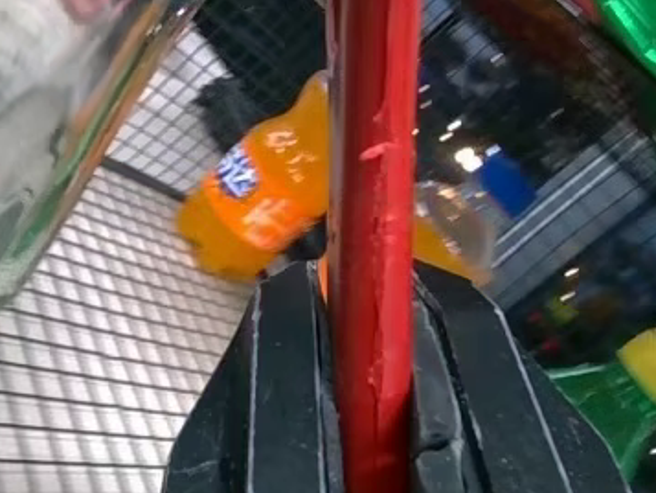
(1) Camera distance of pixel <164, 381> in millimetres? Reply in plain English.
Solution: I'd estimate 299 millimeters.
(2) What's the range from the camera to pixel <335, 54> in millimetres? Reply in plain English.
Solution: 64 millimeters, roughly.
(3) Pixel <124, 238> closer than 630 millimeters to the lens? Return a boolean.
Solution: True
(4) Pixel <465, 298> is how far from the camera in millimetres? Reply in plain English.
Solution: 82 millimeters or so.
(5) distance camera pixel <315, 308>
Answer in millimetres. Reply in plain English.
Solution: 81 millimeters from the camera.
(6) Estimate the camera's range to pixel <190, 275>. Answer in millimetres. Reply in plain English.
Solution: 383 millimeters from the camera.
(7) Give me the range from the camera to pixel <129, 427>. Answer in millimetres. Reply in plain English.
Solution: Depth: 262 millimeters.
